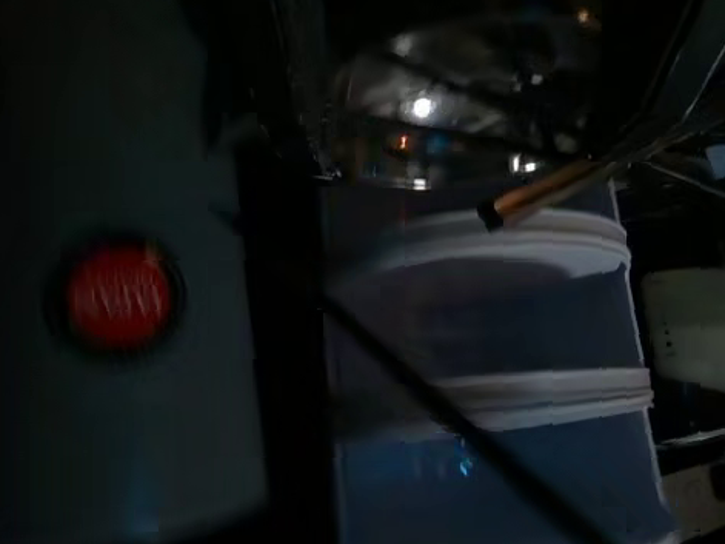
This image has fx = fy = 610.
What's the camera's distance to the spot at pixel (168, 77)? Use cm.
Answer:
About 24.8 cm.
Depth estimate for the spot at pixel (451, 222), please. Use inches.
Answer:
The spot at pixel (451, 222) sits about 14.0 in away.
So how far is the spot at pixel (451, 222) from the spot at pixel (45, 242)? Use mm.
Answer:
Just about 216 mm.
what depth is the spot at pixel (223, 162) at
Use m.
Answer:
The depth is 0.258 m.
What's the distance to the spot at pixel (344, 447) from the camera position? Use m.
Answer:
I'd say 0.386 m.
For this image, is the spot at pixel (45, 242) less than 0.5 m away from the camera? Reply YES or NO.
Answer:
YES.
